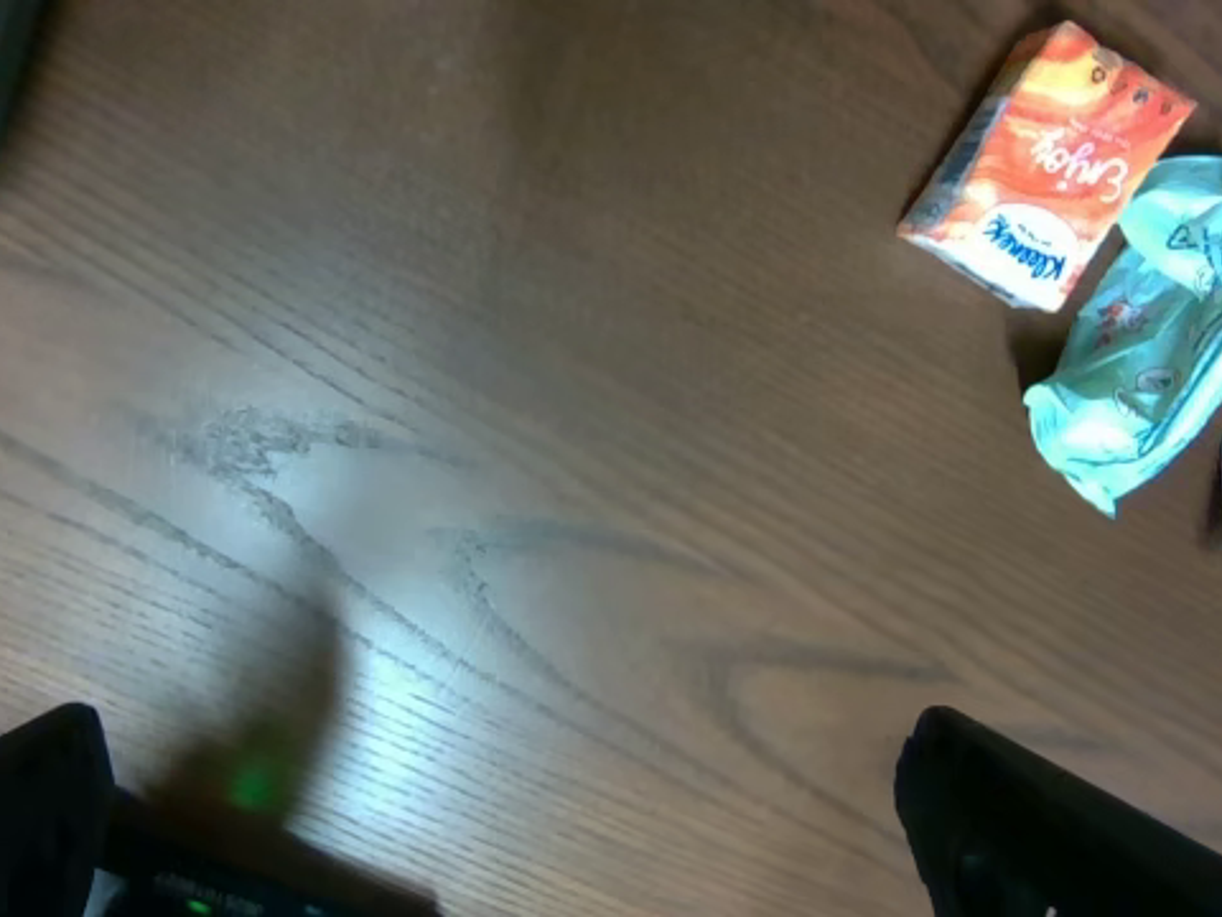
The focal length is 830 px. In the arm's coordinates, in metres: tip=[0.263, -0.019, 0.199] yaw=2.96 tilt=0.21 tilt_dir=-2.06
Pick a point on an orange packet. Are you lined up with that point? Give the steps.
Orange packet: pixel (1075, 123)
Spot straight below the gripper: (463, 401)
Offset right in the picture ≈ 0.188 m
Offset up in the picture ≈ 0.094 m
Picture right, in the arm's axes = (cos(yaw), sin(yaw)) = (cos(2.96), sin(2.96)) = (-0.984, 0.181)
Picture up, in the arm's axes = (-sin(yaw), cos(yaw)) = (-0.181, -0.984)
Move = offset right × picture right + offset up × picture up = 0.188 × (-0.984, 0.181) + 0.094 × (-0.181, -0.984) = (-0.202, -0.058) m
New position = tip + move = (0.263, -0.019) + (-0.202, -0.058) = (0.061, -0.077) m
Length of the move = √((-0.202)² + (-0.058)²) = 0.210 m
Lined up (within 0.02 m)? 0.210 ≥ 0.02, so no
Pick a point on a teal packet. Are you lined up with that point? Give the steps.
Teal packet: pixel (1190, 304)
Spot straight below the gripper: (463, 401)
Offset right in the picture ≈ 0.236 m
Offset up in the picture ≈ 0.038 m
Picture right, in the arm's axes = (cos(yaw), sin(yaw)) = (cos(2.96), sin(2.96)) = (-0.984, 0.181)
Picture up, in the arm's axes = (-sin(yaw), cos(yaw)) = (-0.181, -0.984)
Move = offset right × picture right + offset up × picture up = 0.236 × (-0.984, 0.181) + 0.038 × (-0.181, -0.984) = (-0.239, 0.005) m
New position = tip + move = (0.263, -0.019) + (-0.239, 0.005) = (0.024, -0.014) m
Length of the move = √((-0.239)² + 0.005²) = 0.239 m
Lined up (within 0.02 m)? 0.239 ≥ 0.02, so no
